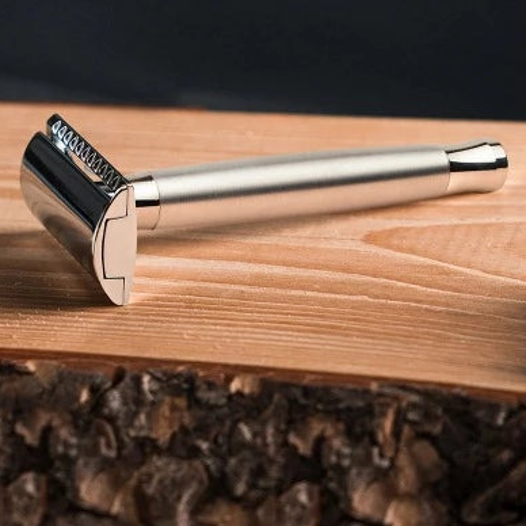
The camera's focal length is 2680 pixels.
The physical length of the razor head at x=83, y=205 comes to roughly 1.6 inches.
The depth of the razor head at x=83, y=205 is 21.9 inches.
The estimate for the length of the safety razor is 4.1 inches.
The safety razor appears at a camera distance of 22.9 inches.
